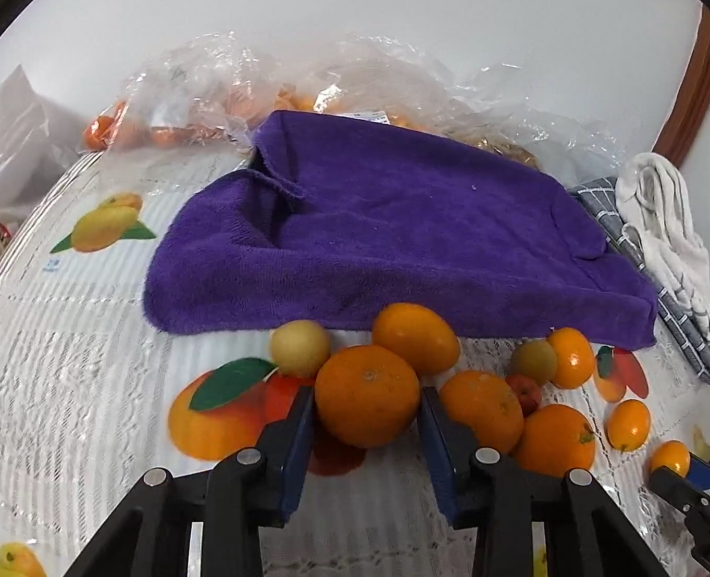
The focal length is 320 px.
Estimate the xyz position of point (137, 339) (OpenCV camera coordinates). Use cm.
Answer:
(-10.4, 2.2, 12.6)

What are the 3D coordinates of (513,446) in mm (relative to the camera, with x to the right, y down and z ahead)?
(64, 63, 106)

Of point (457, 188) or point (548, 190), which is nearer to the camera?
point (457, 188)

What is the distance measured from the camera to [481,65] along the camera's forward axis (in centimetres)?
31.1

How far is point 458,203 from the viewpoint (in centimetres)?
26.5

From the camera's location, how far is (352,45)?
0.954 ft

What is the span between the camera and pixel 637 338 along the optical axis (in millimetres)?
192

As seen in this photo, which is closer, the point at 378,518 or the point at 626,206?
the point at 378,518

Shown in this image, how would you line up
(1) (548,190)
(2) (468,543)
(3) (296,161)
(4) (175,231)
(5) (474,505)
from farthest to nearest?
(1) (548,190) → (3) (296,161) → (4) (175,231) → (2) (468,543) → (5) (474,505)

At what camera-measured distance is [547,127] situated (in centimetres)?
30.0

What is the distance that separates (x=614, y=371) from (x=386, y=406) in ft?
0.655

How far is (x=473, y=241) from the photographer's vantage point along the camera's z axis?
0.227 meters

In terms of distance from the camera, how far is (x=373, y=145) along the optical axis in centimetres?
28.2

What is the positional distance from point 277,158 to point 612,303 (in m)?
0.261

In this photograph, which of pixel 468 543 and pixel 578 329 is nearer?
pixel 468 543

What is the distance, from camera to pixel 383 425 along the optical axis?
0.332 feet

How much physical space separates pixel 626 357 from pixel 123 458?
0.334m

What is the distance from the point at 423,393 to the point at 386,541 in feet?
0.198

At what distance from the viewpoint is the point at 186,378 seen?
0.120 metres

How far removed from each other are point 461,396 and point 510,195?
11.20 inches

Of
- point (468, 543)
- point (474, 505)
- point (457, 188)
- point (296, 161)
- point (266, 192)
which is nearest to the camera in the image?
point (474, 505)

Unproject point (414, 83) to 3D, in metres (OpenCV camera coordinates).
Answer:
(0.067, -0.242, 0.314)

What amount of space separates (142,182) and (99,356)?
160mm
